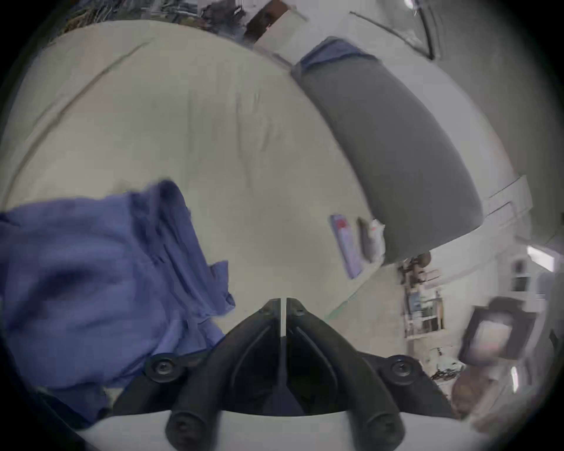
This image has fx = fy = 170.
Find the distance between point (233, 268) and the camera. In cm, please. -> 19.4 cm
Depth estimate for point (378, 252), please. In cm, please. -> 52.2 cm
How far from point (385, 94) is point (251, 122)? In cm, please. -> 71.6 cm
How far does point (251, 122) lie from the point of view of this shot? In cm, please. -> 33.0 cm
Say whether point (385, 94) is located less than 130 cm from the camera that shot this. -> Yes
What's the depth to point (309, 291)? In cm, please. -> 26.8 cm
